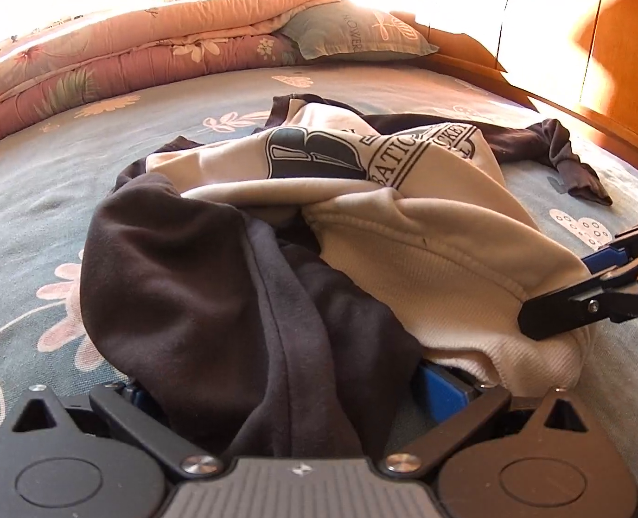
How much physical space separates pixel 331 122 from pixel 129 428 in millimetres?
315

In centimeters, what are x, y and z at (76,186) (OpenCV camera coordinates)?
(-25.2, -8.1, 29.3)

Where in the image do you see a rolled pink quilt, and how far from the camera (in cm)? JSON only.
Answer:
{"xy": [120, 61], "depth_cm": 64.0}

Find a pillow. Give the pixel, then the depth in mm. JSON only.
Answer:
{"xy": [351, 34], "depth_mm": 766}

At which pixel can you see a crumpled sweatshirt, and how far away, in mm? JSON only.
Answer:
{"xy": [398, 187], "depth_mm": 156}

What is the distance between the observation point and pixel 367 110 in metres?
0.480

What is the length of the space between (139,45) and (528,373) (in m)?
0.960

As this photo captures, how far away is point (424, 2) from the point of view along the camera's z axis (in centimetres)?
83.8

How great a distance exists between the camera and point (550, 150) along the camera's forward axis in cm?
35.5

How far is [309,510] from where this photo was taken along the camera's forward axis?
4.5cm

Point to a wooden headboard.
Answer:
[606,61]

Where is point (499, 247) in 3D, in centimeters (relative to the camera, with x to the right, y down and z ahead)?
(7.6, -0.6, 13.1)

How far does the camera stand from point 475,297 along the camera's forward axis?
138mm

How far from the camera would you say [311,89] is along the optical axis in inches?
22.54

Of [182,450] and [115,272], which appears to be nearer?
[182,450]

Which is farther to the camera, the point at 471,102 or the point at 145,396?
the point at 471,102

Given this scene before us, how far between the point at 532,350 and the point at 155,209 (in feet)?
0.564

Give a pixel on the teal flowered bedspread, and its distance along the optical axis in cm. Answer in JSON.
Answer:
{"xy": [17, 209], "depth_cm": 25.9}

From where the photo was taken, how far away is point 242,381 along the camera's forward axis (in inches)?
4.08

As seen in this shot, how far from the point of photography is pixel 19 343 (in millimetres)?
142

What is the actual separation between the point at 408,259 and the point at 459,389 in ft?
0.204

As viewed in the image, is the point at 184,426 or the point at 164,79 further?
the point at 164,79
